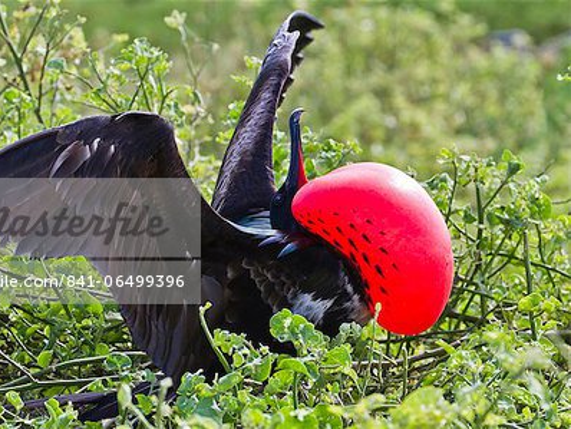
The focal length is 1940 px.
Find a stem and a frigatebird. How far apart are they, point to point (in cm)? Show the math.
Stem: pixel (528, 283), depth ~ 298.9 cm
Frigatebird: pixel (253, 223), depth ~ 300.8 cm
Gap across the image ~ 43.4 cm
Depth gap = 300.8 - 298.9 = 1.9 cm
Straight-line distance = sqrt(gap across the image**2 + depth gap**2) = sqrt(43.4**2 + 1.9**2) = 43.4 cm
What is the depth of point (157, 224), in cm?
268.3
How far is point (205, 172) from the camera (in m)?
3.507
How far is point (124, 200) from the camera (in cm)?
264.5
